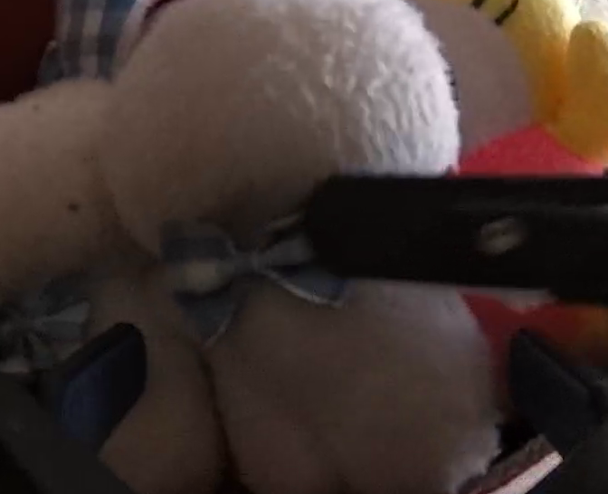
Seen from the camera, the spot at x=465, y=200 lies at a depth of 99 millimeters.
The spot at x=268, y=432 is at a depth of 137 millimeters.
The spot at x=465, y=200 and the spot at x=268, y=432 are 67 millimeters apart.
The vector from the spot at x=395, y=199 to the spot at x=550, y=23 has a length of 113 millimeters.
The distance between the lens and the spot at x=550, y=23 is 183 millimeters.
